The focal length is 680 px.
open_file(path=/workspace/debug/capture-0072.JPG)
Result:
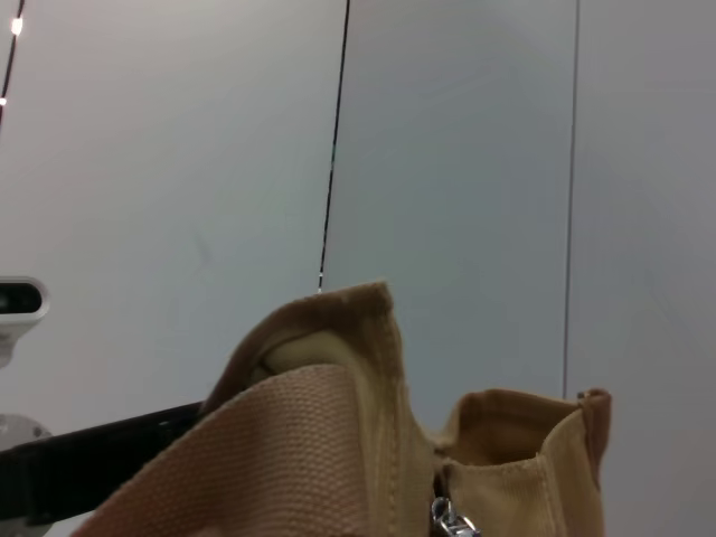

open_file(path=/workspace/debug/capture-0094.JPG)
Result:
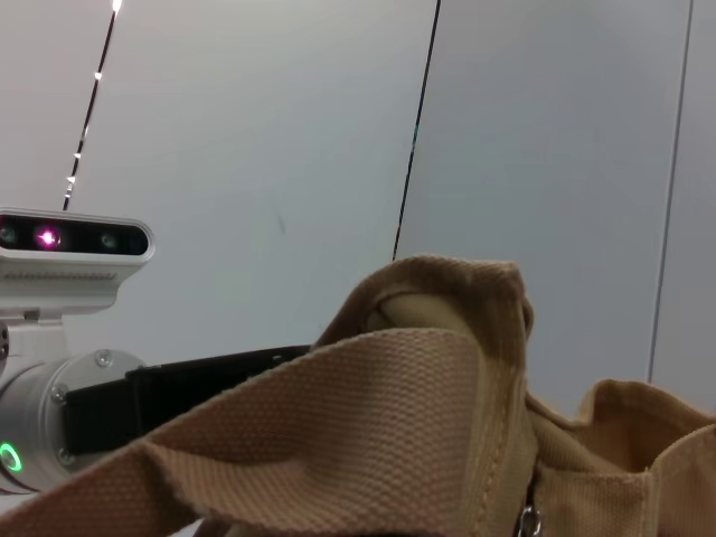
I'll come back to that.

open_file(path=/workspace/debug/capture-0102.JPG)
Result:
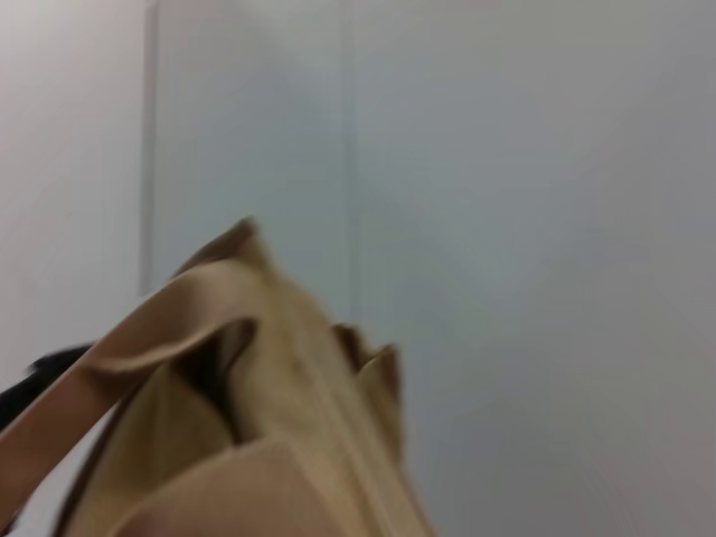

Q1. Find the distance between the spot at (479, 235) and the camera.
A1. The camera is 50.5 centimetres from the spot at (479, 235).

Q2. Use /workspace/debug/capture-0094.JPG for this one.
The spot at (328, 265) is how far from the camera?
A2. Close to 87.9 centimetres.

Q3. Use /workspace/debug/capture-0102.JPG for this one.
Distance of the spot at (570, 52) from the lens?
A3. It's 46.7 centimetres away.

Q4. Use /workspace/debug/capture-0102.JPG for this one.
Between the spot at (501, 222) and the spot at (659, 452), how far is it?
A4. They're about 18.6 centimetres apart.

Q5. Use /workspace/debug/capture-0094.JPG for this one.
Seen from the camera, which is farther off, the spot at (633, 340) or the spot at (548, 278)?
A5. The spot at (548, 278) is further away.

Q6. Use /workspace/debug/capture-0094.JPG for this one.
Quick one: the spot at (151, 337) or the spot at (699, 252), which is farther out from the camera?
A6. It would be the spot at (151, 337).

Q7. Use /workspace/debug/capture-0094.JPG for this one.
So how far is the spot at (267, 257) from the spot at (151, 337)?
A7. Somewhere around 16.6 centimetres.

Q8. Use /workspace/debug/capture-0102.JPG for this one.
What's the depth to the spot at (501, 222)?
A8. Roughly 49.4 centimetres.

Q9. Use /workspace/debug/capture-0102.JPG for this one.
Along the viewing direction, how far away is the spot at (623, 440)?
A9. The depth is 45.7 centimetres.

